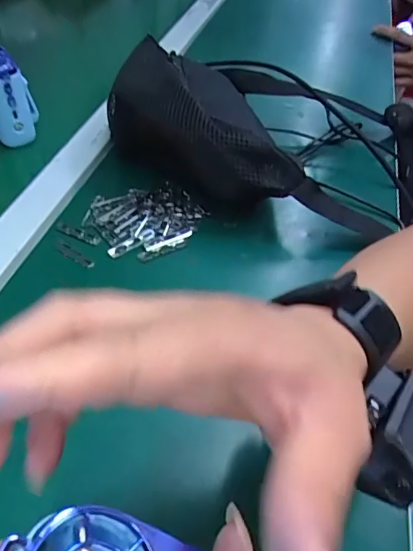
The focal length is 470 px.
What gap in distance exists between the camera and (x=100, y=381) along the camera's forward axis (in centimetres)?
12.1

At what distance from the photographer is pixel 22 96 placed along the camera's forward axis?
0.478 metres

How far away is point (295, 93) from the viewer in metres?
0.508

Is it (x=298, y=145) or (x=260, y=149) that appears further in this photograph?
(x=298, y=145)

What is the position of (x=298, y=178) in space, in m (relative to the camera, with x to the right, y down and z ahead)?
(0.076, -0.080, 0.387)

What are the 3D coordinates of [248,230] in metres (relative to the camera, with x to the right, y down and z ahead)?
(0.037, -0.040, 0.417)

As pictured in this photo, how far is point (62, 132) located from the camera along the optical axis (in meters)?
1.432

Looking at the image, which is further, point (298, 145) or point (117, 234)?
point (298, 145)

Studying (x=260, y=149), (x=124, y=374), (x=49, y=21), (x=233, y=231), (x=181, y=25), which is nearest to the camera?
(x=124, y=374)

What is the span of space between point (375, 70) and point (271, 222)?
0.536 m

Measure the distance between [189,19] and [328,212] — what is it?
600mm

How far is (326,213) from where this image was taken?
0.392 m

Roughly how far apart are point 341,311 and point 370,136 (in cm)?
37.2

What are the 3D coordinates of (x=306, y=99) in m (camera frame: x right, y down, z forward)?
(0.110, -0.193, 0.516)

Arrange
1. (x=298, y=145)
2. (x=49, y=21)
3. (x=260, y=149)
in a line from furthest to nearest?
(x=49, y=21) → (x=298, y=145) → (x=260, y=149)

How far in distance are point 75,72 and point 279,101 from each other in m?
1.041

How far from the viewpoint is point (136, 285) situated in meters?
0.389

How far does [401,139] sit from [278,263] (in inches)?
9.18

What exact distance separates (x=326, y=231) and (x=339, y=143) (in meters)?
0.148

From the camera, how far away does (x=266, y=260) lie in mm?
405

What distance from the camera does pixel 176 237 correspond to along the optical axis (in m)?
0.400

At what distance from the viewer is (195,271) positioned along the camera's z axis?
393mm
